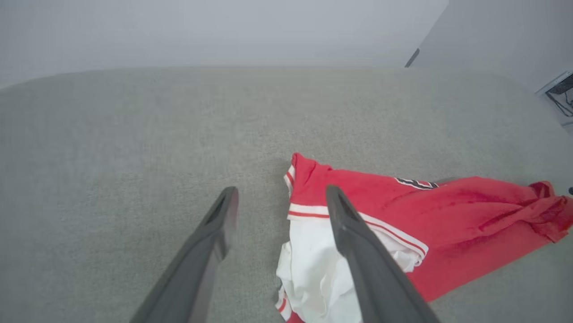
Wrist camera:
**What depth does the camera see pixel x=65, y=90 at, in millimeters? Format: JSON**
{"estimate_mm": 291}

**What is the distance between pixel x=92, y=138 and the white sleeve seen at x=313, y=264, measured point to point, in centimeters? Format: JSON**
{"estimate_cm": 29.4}

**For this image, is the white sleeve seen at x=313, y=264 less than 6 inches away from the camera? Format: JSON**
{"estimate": false}

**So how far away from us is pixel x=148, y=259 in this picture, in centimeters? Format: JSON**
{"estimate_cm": 20.8}

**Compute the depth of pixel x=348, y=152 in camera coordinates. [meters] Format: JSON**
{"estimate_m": 0.304}

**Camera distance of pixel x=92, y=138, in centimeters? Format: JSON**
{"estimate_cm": 26.1}

